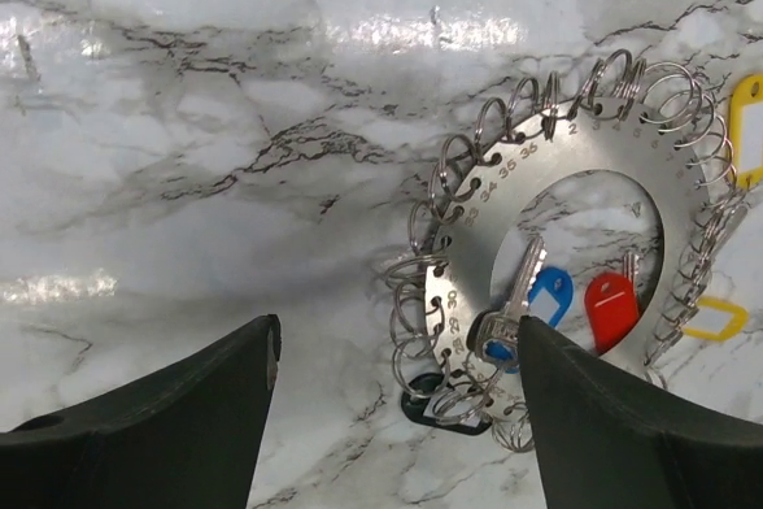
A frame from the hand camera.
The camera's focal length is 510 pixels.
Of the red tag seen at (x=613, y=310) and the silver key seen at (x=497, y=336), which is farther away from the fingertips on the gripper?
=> red tag
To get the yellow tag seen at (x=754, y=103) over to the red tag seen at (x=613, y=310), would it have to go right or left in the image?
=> left
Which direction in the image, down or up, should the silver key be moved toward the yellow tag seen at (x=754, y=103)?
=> up
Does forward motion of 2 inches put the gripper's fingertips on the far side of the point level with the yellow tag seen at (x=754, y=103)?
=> no
